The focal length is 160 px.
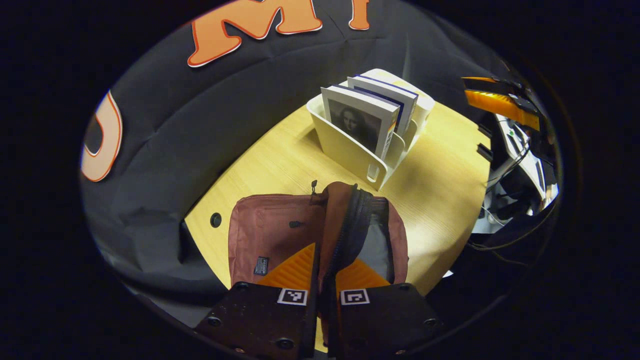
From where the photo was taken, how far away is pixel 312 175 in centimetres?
44.5

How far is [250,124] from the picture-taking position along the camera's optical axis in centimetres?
43.1

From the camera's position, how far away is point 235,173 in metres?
0.496

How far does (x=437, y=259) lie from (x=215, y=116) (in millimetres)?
698

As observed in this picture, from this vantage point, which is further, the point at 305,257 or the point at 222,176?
the point at 222,176

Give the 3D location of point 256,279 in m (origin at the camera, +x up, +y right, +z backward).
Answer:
(-0.225, -0.128, -0.254)

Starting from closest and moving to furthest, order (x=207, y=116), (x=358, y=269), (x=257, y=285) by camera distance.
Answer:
(x=257, y=285) < (x=358, y=269) < (x=207, y=116)

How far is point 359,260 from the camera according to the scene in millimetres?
107

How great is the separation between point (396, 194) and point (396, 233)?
122 mm

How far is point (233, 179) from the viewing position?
487 millimetres

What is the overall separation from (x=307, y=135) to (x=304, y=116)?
120 mm

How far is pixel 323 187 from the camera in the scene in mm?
423

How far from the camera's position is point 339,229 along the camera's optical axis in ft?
0.402

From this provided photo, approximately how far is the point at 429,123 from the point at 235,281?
80.5 centimetres

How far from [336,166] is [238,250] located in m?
0.352

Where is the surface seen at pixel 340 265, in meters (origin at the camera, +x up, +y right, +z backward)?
(-0.067, 0.015, -0.101)

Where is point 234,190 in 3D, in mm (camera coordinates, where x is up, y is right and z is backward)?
(-26, -272, -466)

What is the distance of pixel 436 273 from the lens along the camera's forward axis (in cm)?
26.3

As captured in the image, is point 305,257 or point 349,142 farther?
point 349,142

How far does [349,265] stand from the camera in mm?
101

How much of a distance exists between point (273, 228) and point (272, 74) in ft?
1.451

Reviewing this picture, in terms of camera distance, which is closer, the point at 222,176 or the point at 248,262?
the point at 248,262

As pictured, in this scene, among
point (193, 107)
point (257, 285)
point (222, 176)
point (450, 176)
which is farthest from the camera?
point (222, 176)
